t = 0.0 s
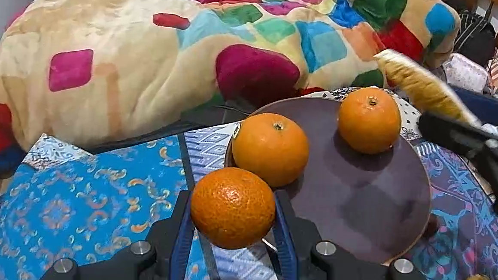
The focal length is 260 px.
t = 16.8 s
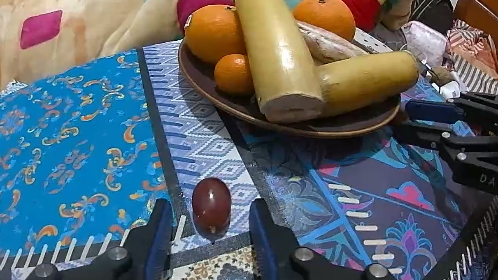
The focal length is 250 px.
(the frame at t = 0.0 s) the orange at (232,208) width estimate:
3.5 cm
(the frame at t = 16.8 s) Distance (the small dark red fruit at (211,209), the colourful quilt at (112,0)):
45.0 cm
